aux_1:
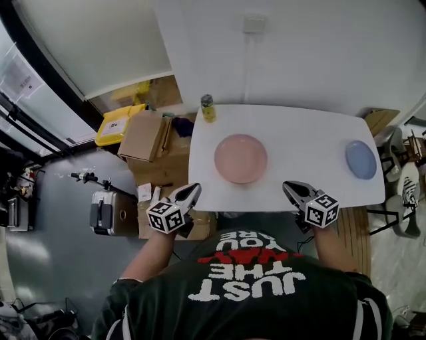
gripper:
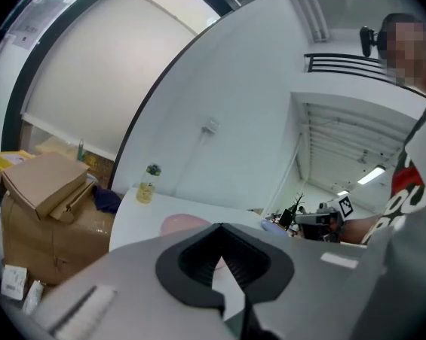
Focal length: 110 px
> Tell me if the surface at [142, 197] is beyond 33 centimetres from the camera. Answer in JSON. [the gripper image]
{"value": true}
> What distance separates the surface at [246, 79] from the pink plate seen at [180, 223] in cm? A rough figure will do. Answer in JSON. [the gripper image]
{"value_cm": 100}
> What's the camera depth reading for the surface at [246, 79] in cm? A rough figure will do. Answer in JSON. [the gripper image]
{"value_cm": 69}
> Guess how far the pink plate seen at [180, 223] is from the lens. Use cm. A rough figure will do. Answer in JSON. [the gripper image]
{"value_cm": 42}
